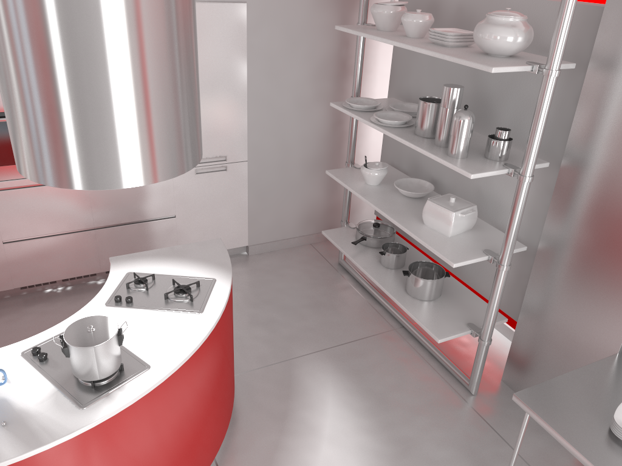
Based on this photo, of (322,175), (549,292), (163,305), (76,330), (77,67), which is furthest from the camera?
(322,175)

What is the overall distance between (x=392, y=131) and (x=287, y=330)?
5.08 feet

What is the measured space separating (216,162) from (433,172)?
1.65 metres

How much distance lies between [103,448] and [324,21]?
10.8ft

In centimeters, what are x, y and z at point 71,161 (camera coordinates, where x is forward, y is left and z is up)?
(167, 74, 22)

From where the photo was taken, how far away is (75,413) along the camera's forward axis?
1889 mm

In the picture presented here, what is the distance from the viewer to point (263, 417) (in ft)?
10.0

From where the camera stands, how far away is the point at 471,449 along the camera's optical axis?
115 inches

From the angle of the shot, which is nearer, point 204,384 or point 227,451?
point 204,384

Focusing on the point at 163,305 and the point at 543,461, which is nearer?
the point at 163,305

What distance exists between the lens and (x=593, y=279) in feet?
8.87

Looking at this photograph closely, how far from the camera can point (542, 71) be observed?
8.19ft

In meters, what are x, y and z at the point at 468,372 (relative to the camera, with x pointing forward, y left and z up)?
(3.48, -1.01, -0.90)

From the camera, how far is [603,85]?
249 centimetres

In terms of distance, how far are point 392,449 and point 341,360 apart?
0.74 meters

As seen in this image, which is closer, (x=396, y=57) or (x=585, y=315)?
(x=585, y=315)

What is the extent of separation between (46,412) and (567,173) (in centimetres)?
256

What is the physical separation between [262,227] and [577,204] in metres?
2.61

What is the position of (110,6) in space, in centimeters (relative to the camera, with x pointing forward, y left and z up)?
(149, 56, 63)

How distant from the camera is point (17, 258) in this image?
3.82 m

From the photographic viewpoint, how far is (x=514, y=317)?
10.9ft

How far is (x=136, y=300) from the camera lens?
8.20 feet

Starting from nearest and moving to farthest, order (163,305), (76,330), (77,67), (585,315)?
(77,67), (76,330), (163,305), (585,315)
